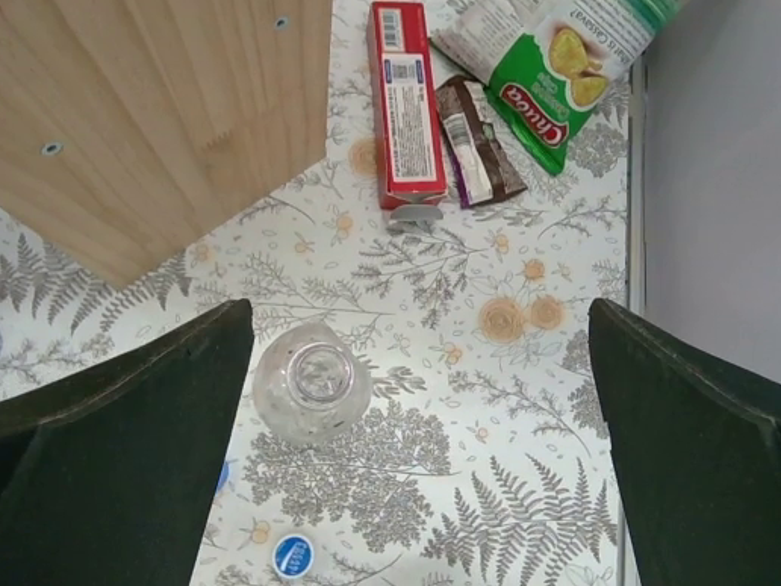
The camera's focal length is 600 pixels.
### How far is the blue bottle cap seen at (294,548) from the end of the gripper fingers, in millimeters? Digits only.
342

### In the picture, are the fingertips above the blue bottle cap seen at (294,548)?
yes

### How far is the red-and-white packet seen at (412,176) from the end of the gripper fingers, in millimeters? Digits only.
346

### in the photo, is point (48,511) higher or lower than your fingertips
lower

